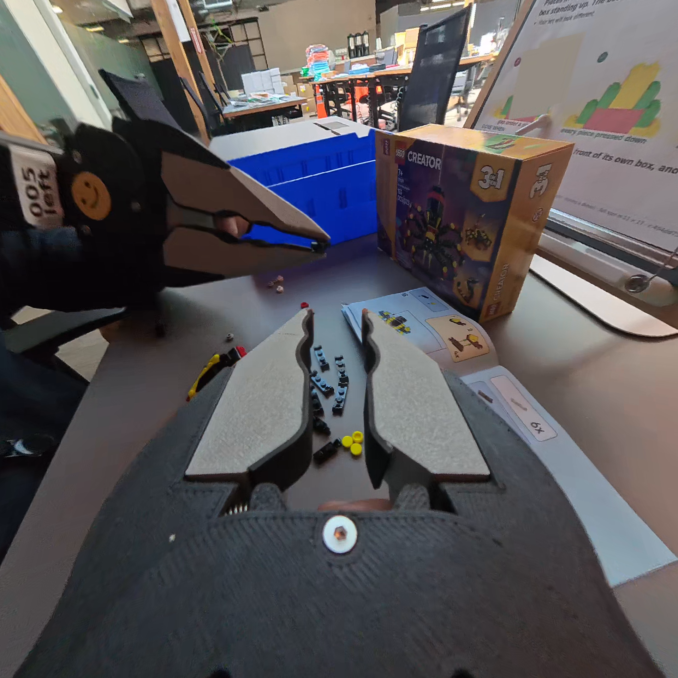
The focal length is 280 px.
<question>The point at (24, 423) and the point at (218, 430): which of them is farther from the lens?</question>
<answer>point at (24, 423)</answer>
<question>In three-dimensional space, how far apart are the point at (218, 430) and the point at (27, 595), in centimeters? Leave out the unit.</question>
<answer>21.6</answer>
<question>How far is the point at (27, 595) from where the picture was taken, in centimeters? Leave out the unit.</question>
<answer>16.5</answer>
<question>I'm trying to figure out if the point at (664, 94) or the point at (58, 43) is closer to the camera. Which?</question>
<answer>point at (664, 94)</answer>
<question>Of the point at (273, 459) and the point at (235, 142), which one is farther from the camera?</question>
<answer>point at (235, 142)</answer>
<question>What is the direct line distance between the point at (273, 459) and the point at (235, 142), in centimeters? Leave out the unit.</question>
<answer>170.1</answer>
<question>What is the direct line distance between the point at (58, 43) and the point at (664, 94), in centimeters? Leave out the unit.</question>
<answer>578.3</answer>
